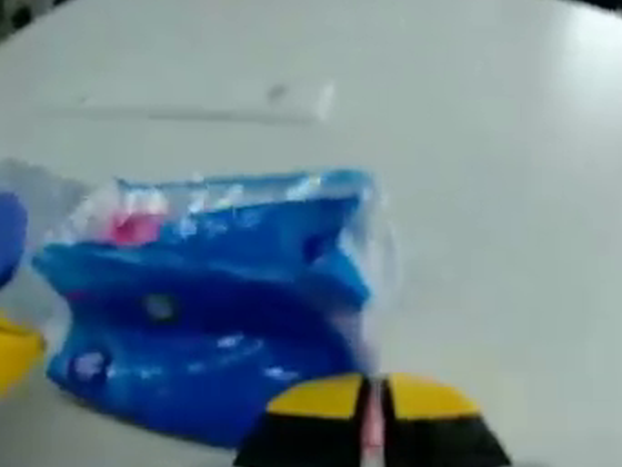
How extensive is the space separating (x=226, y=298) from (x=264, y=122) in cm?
16.6

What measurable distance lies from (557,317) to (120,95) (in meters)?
0.364

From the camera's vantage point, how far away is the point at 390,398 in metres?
0.097

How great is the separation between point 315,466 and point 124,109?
0.306 meters

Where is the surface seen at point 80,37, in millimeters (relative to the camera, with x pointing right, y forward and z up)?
(-360, 454, 281)

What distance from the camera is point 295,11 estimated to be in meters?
0.424

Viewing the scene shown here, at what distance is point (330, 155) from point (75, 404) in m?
0.194

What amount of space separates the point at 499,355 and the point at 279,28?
0.387 metres

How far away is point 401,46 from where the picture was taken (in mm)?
344

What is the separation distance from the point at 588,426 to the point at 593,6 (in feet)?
7.806

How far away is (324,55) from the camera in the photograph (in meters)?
0.329

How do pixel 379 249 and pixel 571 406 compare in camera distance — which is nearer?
pixel 571 406

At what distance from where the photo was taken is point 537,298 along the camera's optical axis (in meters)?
0.158

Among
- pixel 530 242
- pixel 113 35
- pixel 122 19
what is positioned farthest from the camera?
pixel 122 19

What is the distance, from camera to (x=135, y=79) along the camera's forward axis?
1.065ft

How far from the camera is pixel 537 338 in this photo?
5.71 inches

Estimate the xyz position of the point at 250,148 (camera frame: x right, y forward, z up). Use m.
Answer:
(-0.039, 0.240, 0.054)

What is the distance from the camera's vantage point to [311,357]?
12.5 cm

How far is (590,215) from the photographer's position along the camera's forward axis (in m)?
0.189

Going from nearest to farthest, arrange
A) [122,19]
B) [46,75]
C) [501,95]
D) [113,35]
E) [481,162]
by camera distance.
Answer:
[481,162]
[501,95]
[46,75]
[113,35]
[122,19]

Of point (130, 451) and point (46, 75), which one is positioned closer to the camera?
point (130, 451)

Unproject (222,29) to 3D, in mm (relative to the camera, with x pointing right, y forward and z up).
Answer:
(-108, 394, 230)

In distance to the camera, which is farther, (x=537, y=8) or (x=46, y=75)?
(x=537, y=8)
